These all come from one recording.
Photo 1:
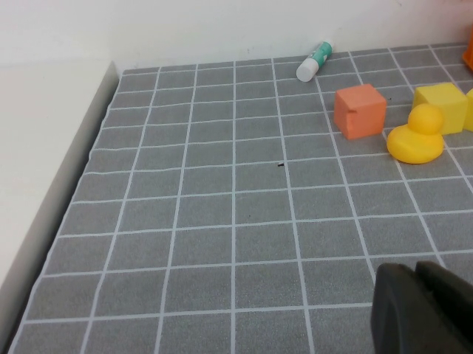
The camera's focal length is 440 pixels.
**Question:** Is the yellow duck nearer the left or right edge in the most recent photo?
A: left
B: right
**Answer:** B

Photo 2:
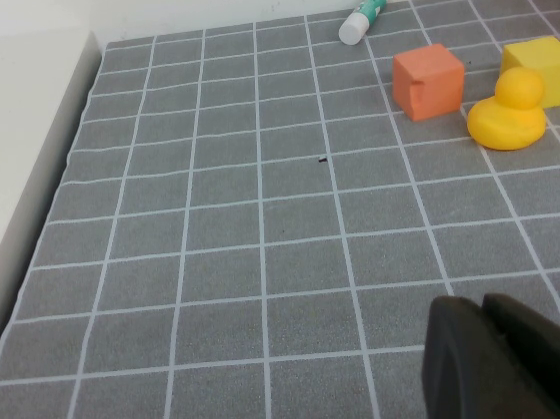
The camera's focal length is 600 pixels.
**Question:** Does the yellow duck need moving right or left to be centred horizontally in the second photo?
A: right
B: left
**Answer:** B

